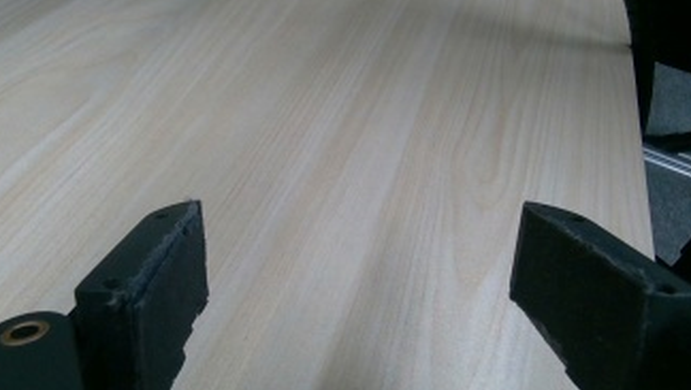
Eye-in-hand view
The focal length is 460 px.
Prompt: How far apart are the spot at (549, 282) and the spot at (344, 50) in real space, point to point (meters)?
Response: 0.170 m

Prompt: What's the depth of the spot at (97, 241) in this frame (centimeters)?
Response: 14.4 cm

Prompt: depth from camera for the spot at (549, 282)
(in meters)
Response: 0.093 m

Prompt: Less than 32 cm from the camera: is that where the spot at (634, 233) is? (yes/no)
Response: Yes

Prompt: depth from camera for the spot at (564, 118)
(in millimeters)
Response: 230 mm

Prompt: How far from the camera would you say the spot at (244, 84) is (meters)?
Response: 0.203 m

